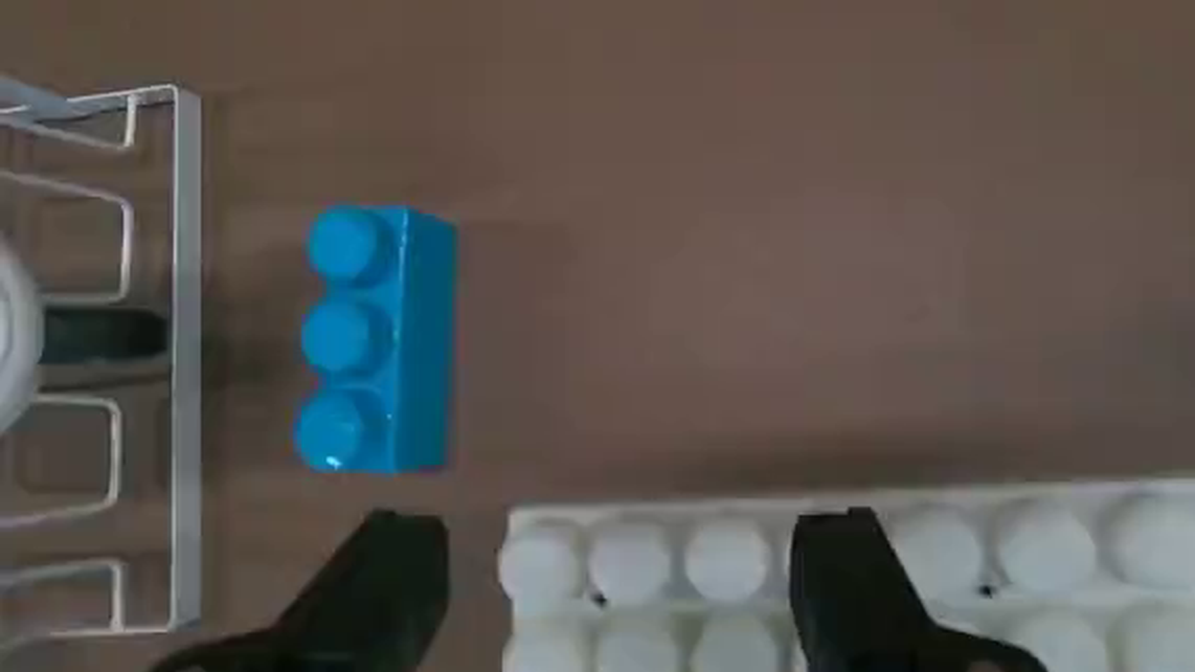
breadth of the blue block near <379, 336> (centimetres):
6
the blue block near <379, 336> size along longest axis (centimetres):
9
viewer distance to the white baseplate near <654, 652> (centimetres):
26
